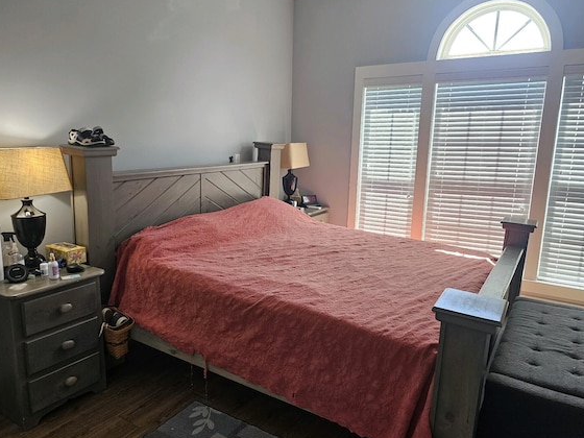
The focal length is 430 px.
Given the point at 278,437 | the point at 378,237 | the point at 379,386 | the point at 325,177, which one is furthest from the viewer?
the point at 325,177

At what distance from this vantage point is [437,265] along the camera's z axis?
8.84 ft

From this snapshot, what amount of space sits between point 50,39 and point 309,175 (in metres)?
2.85

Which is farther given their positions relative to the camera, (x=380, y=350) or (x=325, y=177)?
(x=325, y=177)

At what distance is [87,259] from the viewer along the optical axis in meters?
2.45

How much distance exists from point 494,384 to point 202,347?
4.32ft

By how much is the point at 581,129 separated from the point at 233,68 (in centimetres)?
284

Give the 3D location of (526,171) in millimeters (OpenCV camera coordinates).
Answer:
(1943, -393, 3660)

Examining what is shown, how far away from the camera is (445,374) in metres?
1.48

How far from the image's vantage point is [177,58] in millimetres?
3193

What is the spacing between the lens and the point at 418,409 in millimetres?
1561

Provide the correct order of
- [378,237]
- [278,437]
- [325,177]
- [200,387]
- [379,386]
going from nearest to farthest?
[379,386]
[278,437]
[200,387]
[378,237]
[325,177]

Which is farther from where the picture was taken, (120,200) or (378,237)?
(378,237)

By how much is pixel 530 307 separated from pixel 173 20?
2985mm

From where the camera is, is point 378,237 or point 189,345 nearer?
point 189,345

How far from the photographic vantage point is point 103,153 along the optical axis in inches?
94.7

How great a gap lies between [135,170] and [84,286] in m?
0.96

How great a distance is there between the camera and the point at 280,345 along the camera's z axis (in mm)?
1916

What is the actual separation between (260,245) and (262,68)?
6.61 ft

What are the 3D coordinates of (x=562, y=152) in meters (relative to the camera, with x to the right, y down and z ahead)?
(2.15, -0.53, 3.52)

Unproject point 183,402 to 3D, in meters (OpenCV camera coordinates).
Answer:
(-0.58, 0.97, 2.26)

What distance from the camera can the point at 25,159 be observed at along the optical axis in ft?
6.56

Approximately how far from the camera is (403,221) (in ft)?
13.9
